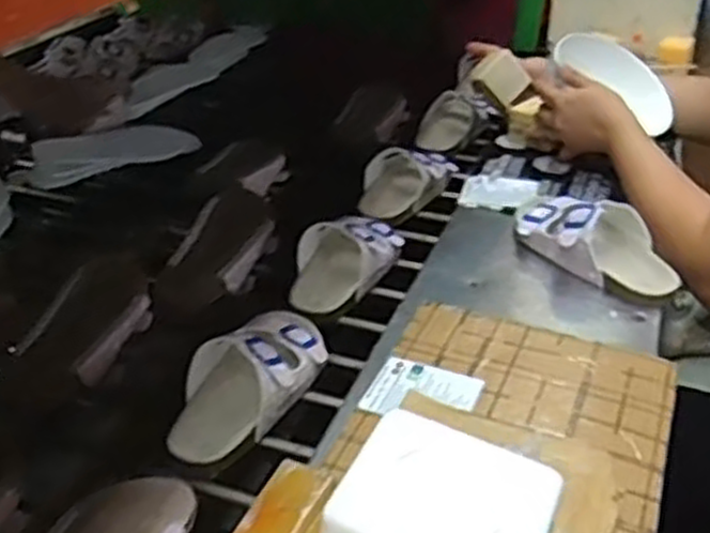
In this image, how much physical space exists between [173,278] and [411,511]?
50.5 centimetres

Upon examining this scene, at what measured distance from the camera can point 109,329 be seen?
0.794 m

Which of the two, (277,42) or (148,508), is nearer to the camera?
(148,508)

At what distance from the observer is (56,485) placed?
2.305 ft

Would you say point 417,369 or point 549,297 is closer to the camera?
point 417,369

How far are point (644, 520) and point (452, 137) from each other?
0.809 m

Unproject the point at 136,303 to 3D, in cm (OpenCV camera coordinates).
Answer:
(-22.0, 3.7, 82.9)

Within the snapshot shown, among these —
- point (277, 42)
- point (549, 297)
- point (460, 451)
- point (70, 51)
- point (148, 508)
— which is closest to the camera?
point (460, 451)

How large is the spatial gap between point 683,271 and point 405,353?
32.7 centimetres

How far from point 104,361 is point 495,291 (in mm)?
389

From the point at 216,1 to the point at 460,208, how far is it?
2.995ft

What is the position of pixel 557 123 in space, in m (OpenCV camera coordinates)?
(0.253, -0.179, 1.037)

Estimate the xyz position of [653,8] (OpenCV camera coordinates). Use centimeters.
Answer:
(51.9, -44.8, 144.2)

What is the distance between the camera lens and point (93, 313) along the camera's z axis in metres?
0.811

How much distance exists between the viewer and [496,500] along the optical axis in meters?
0.444

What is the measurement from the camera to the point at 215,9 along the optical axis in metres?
1.685

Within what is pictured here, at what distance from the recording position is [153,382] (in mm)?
814

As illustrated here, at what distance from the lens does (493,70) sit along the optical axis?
1.148m

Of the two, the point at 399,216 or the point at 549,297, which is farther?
the point at 399,216

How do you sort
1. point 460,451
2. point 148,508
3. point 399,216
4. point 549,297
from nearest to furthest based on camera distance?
point 460,451, point 148,508, point 549,297, point 399,216

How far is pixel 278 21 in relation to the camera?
1710 millimetres

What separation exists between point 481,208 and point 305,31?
0.883 m

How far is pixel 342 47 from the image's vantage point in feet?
5.699
